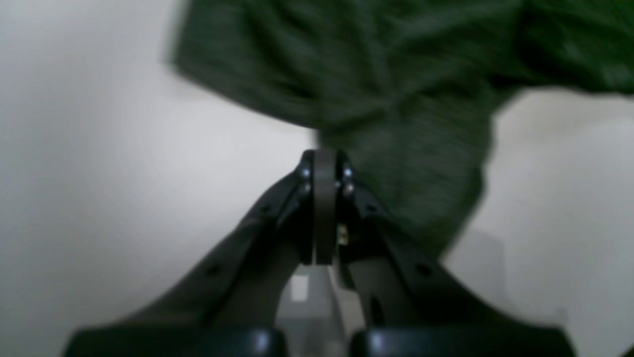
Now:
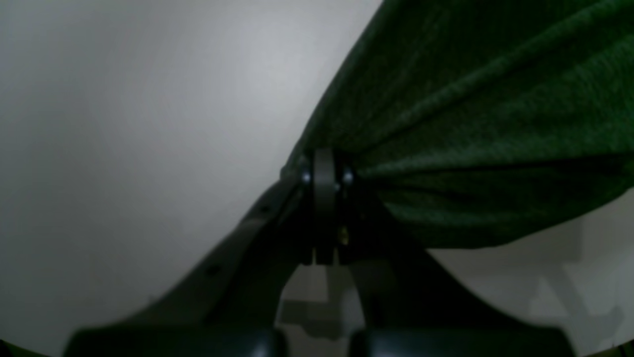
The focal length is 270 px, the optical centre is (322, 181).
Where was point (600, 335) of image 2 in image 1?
out of view
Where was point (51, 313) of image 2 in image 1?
out of view
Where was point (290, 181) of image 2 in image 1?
on the gripper
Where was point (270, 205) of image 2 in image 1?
on the gripper
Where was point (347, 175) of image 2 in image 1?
on the gripper
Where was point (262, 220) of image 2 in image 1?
on the gripper
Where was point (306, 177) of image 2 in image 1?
on the gripper
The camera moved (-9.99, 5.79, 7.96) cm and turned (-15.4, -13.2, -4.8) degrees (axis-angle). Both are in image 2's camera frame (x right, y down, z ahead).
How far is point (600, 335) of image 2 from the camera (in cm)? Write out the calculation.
In image 1: out of view, so can't triangulate
Depth ~ 11.7 cm
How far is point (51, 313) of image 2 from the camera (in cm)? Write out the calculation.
In image 1: out of view, so can't triangulate
Depth ~ 19.1 cm
